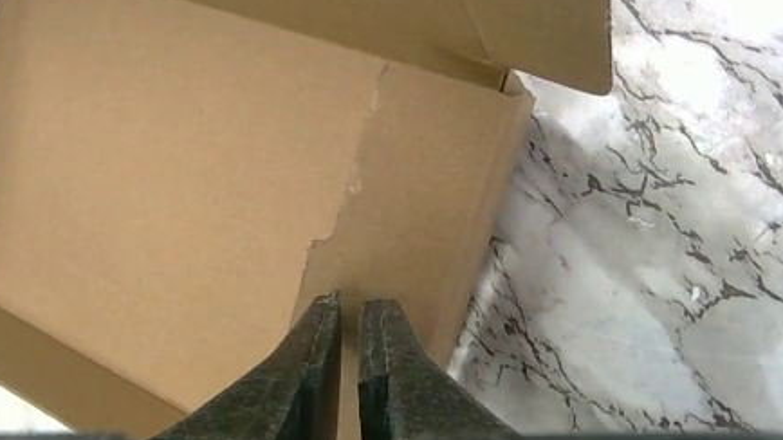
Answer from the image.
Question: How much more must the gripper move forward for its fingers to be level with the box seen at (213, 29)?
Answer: For the fingertips to be even with the box, the arm must advance 4.1 inches.

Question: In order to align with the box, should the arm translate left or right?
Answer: The box is positioned to the gripper's left.

